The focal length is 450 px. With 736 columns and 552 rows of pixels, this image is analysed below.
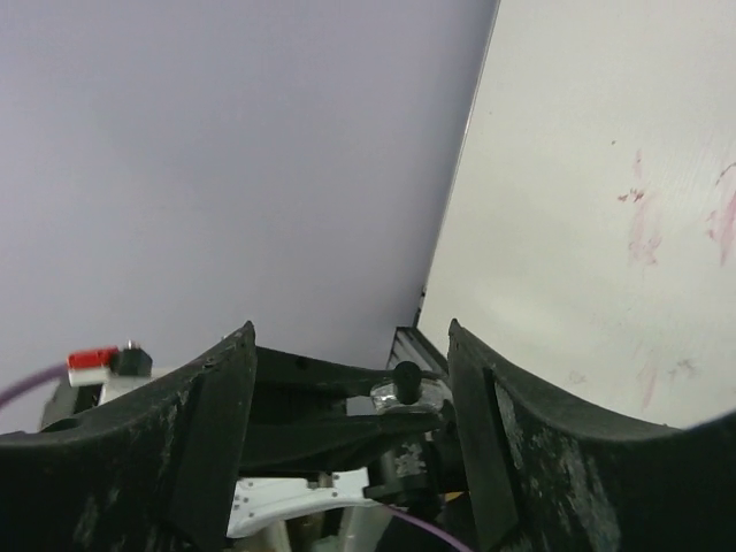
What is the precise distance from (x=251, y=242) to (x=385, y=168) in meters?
0.234

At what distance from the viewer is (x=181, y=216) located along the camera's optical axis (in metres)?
0.627

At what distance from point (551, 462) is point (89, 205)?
66.5 cm

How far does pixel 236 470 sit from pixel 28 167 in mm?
606

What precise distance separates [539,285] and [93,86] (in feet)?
1.894

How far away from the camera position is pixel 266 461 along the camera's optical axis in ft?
0.767

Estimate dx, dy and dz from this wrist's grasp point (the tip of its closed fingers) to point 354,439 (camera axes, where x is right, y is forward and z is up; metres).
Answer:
(-0.003, 0.099, -0.069)

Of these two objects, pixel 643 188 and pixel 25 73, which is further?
pixel 25 73

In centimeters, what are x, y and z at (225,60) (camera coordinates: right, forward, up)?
(-18.7, 57.8, 28.2)

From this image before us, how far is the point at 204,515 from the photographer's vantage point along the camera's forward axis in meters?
0.101

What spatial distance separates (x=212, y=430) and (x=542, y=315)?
1.451 feet

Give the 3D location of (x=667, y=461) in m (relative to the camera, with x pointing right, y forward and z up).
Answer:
(0.029, 0.043, -0.018)

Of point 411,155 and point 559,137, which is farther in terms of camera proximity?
point 411,155

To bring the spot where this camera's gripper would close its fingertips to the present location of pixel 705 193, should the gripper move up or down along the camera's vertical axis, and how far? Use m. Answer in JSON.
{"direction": "up", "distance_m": 0.084}

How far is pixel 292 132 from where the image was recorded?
0.637 m

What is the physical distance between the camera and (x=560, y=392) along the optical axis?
9.1 centimetres

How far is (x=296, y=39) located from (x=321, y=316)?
16.33 inches

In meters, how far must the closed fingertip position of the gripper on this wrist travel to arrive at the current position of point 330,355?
0.656

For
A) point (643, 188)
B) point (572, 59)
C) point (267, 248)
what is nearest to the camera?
point (643, 188)

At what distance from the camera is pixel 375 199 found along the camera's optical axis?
2.338ft

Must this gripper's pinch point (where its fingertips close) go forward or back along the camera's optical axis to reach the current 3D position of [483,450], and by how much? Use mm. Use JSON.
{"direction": "back", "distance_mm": 47}

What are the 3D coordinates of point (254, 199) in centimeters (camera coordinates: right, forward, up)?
(-16.8, 65.3, 11.4)

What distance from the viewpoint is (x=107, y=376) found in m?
0.216

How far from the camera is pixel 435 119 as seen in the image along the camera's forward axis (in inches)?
27.37

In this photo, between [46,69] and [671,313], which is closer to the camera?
[671,313]

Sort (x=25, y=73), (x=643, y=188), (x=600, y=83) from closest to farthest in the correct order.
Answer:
(x=643, y=188)
(x=600, y=83)
(x=25, y=73)

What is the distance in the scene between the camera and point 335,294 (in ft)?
2.464
